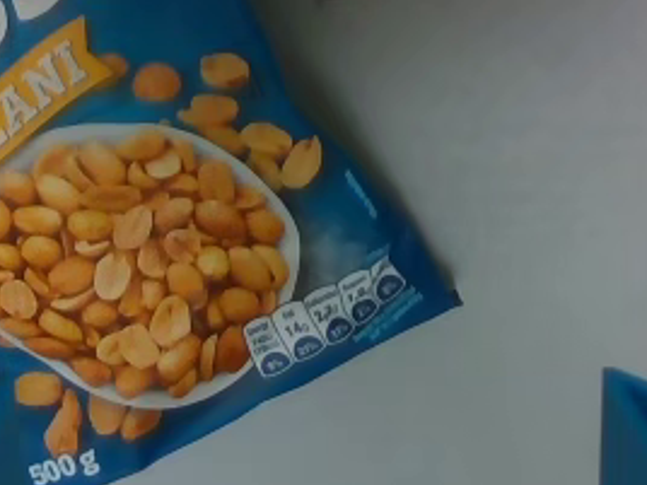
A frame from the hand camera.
The z-distance from the camera to the point at column 206, row 440 is 16.6 in.
The point at column 469, row 365 has a depth from the camera of 16.4 in.
The distance from the point at column 51, row 394 to the point at column 570, row 300 is 5.8 in.
